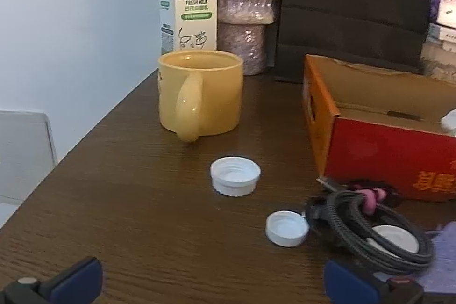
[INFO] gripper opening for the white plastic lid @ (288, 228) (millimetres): 31
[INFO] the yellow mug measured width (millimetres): 91
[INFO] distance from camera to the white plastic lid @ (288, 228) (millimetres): 248
